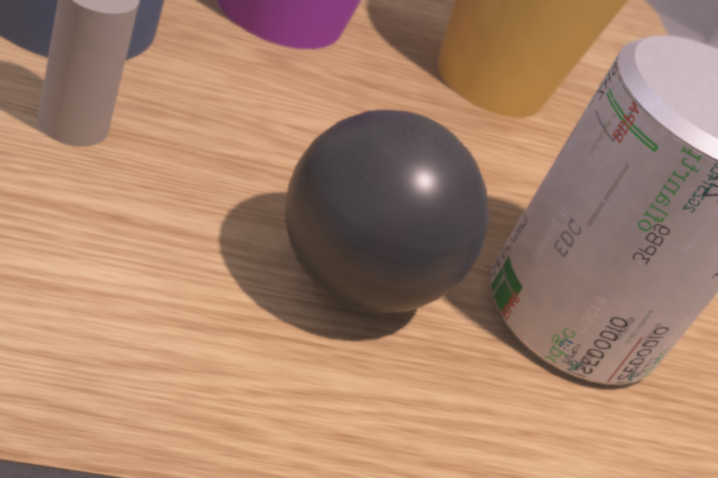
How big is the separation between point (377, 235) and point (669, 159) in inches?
3.67

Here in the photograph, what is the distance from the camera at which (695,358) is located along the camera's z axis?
0.414 meters

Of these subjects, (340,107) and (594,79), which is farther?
(594,79)

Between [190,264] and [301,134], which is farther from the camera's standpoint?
[301,134]

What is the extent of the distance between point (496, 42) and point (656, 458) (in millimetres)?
205

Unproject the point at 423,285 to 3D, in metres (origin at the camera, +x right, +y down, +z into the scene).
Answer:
(0.021, 0.015, 0.335)

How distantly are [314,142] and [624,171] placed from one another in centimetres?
10.2

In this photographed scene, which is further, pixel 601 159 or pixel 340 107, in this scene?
pixel 340 107

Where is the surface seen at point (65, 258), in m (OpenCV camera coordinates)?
(-0.096, 0.007, 0.339)

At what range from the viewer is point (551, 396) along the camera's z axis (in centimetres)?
37.0

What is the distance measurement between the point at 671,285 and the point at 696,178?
4.4 centimetres

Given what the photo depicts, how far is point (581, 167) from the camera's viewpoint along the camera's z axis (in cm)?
34.6

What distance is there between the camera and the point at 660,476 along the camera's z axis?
14.13 inches

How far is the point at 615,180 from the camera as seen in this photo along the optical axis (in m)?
0.334

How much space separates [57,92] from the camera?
367 millimetres

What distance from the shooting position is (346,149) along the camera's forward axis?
331 millimetres

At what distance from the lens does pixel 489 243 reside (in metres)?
0.424

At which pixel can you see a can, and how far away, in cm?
(622, 221), 33.6 cm
